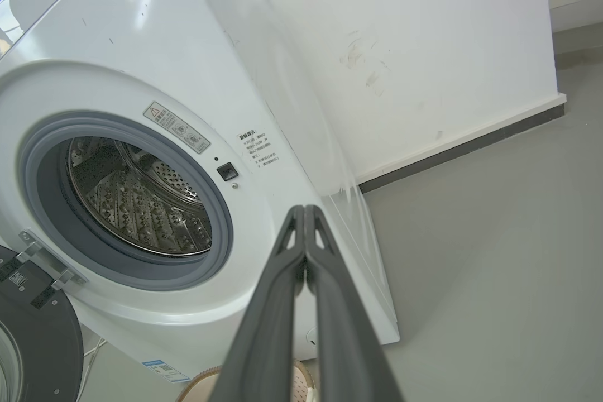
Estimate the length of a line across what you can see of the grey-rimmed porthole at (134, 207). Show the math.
Actual size ≈ 33.3 cm
Endpoints: (26, 142), (224, 261)
Size in the image = √((224 - 26)² + (261 - 142)²) = 231 px
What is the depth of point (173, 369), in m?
0.669
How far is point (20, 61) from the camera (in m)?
0.296
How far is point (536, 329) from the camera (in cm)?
46.4
